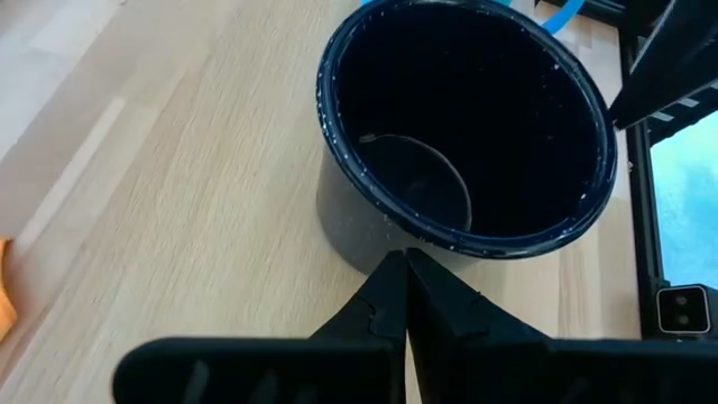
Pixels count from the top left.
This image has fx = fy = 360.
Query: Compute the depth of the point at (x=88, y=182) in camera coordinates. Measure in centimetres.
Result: 31.4 cm
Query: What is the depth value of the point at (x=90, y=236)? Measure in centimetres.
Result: 29.7 cm
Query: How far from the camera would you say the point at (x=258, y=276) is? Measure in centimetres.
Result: 17.1 cm
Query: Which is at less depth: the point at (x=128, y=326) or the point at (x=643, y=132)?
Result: The point at (x=128, y=326)
